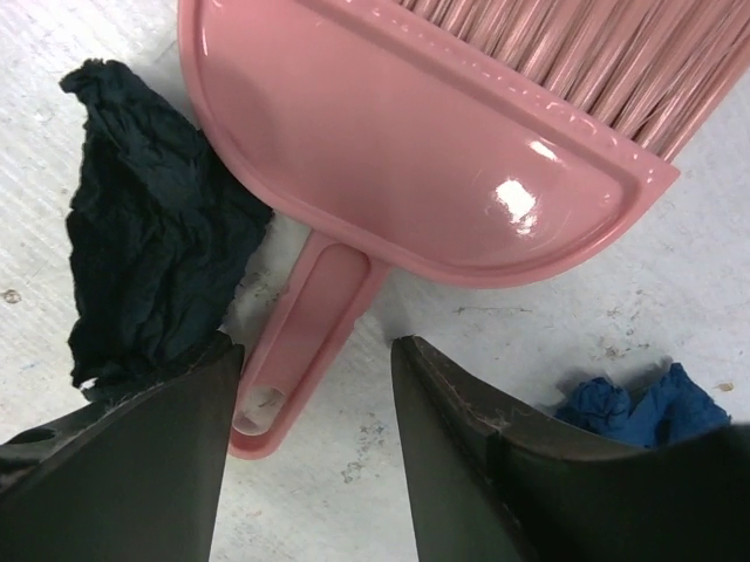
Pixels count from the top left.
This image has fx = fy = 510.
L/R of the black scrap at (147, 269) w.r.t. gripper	left
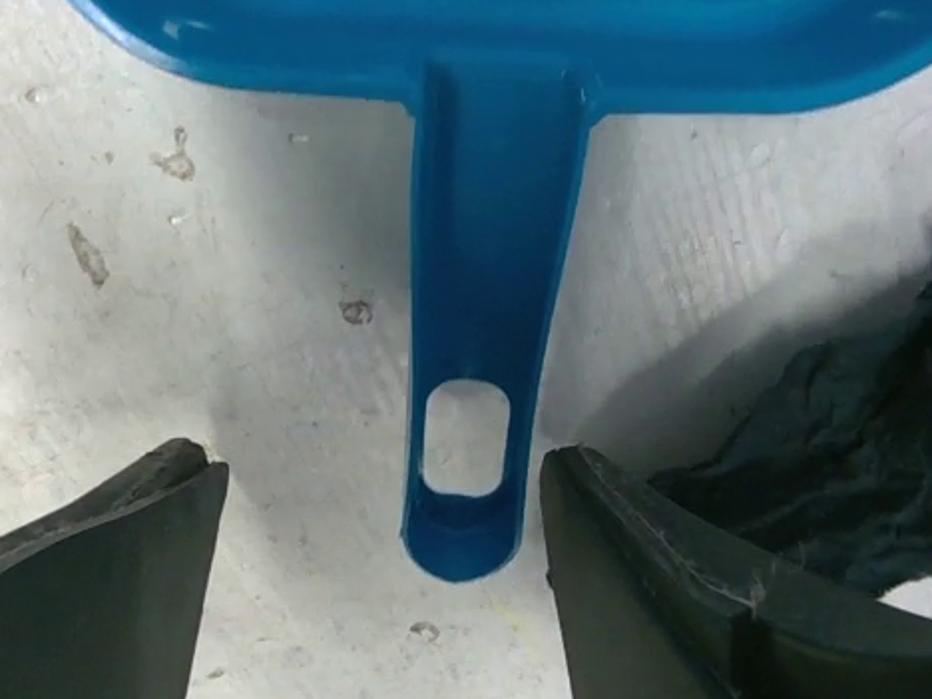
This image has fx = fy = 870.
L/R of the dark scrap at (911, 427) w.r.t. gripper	right
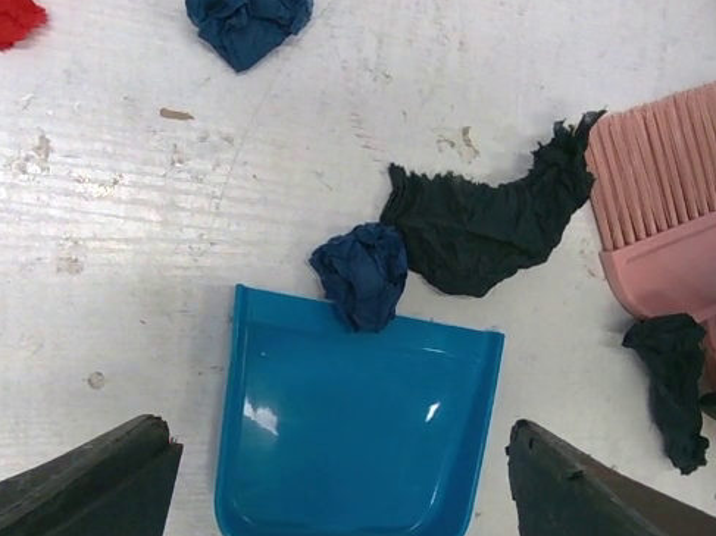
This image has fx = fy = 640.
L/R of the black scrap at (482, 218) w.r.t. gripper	right
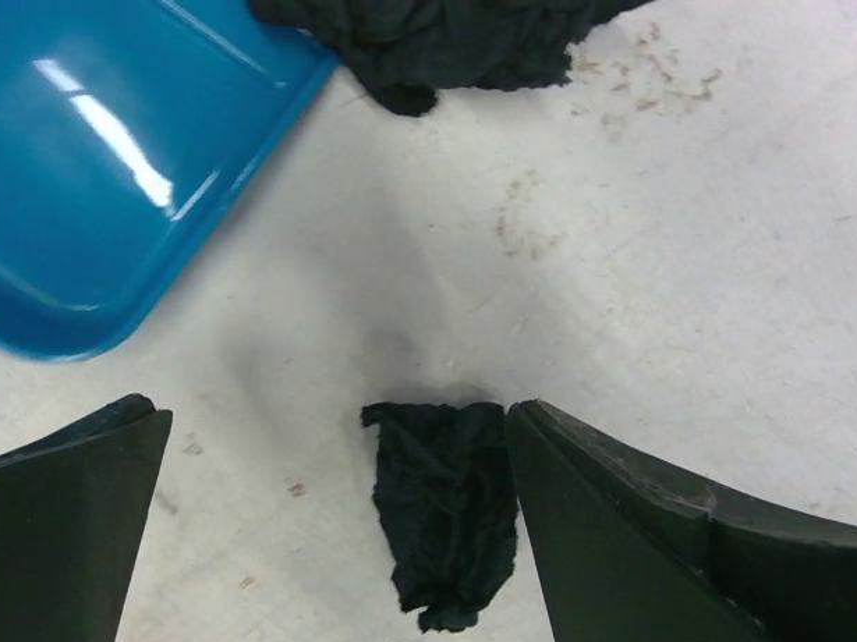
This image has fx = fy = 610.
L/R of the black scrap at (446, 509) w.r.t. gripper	right
